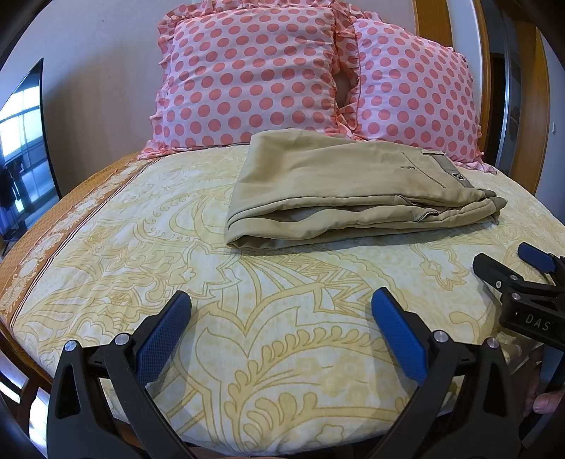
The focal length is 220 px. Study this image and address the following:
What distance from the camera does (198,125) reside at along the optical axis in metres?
0.403

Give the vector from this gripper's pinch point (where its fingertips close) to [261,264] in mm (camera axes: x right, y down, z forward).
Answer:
(-12, -13, 4)

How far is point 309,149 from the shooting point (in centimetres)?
27.9

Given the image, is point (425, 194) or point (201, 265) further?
point (425, 194)

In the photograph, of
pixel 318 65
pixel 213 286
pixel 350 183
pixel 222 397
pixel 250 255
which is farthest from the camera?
pixel 318 65

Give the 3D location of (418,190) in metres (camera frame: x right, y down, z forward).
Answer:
(0.123, -0.036, 0.167)

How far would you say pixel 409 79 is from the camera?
33.9 centimetres

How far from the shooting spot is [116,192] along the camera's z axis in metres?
0.260

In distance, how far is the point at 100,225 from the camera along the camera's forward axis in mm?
176

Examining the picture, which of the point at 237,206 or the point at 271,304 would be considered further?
the point at 237,206

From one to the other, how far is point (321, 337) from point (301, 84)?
18.24 inches

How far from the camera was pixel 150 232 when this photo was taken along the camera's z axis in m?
0.164

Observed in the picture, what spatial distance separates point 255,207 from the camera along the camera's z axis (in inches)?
6.00

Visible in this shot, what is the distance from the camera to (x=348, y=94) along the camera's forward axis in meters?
0.461

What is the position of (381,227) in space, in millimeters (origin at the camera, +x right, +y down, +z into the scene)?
(75, -2, 153)

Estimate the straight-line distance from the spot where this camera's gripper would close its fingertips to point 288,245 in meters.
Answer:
0.031

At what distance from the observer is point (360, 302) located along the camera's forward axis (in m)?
0.108

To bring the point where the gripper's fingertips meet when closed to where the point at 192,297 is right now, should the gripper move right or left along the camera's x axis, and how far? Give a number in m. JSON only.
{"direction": "left", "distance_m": 0.051}

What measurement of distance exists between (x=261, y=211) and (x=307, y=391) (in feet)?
0.378

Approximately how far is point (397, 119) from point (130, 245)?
517mm

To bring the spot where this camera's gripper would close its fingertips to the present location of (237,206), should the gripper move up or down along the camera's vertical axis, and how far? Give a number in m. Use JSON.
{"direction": "up", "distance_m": 0.052}

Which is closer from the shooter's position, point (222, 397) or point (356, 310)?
point (222, 397)

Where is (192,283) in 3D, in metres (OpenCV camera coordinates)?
(-0.054, 0.032, 0.121)

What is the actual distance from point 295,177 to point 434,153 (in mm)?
292

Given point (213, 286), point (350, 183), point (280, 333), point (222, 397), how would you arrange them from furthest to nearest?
1. point (350, 183)
2. point (213, 286)
3. point (280, 333)
4. point (222, 397)

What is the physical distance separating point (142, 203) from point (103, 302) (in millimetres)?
149

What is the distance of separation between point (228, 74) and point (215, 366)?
492mm
